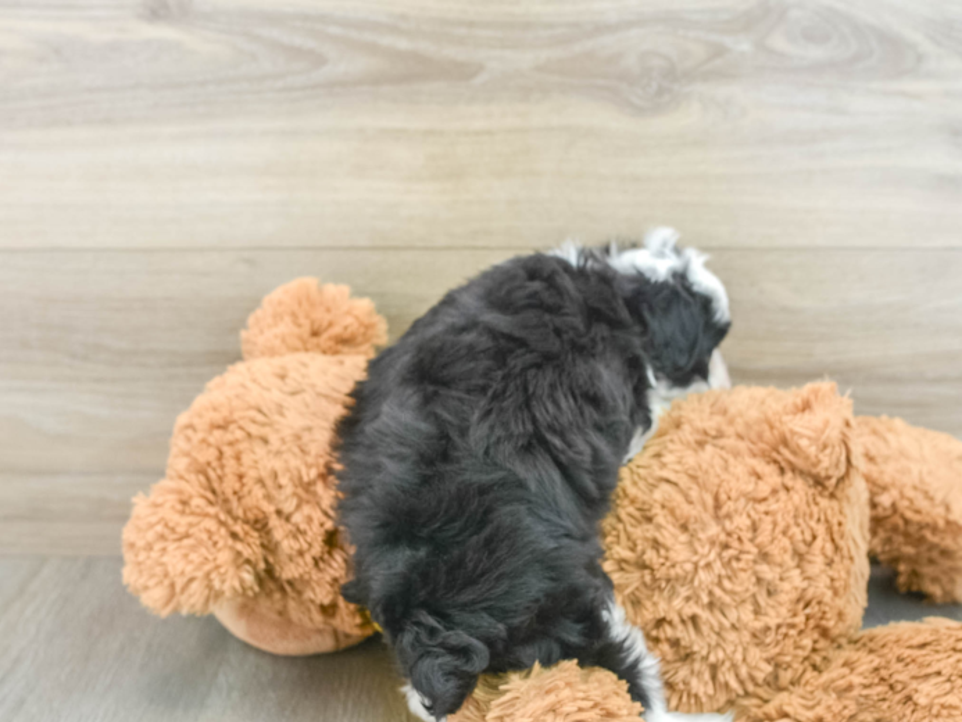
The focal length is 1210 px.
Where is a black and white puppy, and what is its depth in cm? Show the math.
Pixel: (524, 467)
Edge pixels: (440, 721), (590, 250)
Size in pixels = √((590 − 440)² + (721 − 250)²) = 494 px
True size ≈ 23.3 cm
Distance from the camera = focal length × true size ÷ size in pixels = 1210 × 23.3 ÷ 494 = 57.1 cm
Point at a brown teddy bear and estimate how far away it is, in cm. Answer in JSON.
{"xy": [679, 571], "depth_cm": 61.4}
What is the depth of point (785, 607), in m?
0.615
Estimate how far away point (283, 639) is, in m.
0.733
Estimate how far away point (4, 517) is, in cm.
85.2
